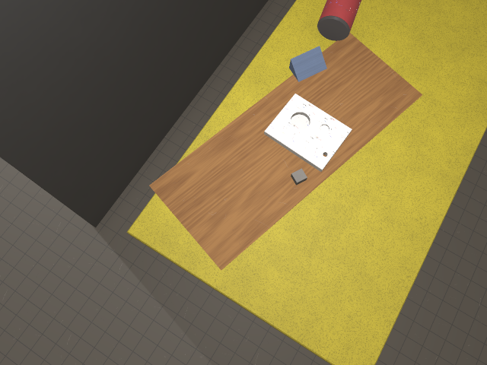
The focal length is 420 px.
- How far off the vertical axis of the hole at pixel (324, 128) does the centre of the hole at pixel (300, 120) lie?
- 2.1 in.
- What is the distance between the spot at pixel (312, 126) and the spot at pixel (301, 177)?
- 4.6 in.
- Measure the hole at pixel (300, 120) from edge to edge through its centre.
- 1.6 in.
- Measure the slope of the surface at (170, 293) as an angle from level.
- 0 deg.
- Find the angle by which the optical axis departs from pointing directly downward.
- 20 deg.
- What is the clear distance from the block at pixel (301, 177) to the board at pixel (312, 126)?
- 0.9 in.
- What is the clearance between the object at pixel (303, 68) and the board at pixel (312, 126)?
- 1.5 in.
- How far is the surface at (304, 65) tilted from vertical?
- 53 deg.
